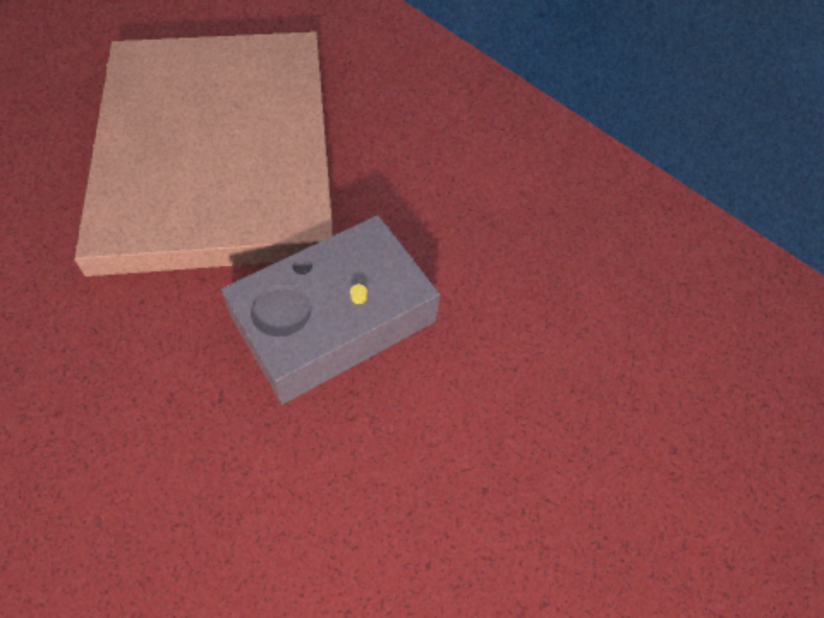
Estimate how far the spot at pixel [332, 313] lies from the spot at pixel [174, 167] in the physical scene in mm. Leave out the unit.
172
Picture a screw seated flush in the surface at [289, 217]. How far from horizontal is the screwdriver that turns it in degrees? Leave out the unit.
90
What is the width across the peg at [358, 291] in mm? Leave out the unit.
10
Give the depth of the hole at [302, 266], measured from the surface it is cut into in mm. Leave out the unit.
7
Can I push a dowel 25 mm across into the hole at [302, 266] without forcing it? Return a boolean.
false
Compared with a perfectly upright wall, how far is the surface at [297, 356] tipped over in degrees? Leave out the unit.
89
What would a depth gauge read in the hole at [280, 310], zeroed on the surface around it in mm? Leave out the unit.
5
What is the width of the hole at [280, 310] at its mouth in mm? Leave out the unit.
36
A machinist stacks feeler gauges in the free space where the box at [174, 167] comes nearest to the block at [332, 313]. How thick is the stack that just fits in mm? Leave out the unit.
5
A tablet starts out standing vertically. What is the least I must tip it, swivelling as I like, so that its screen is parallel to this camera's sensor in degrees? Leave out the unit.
59
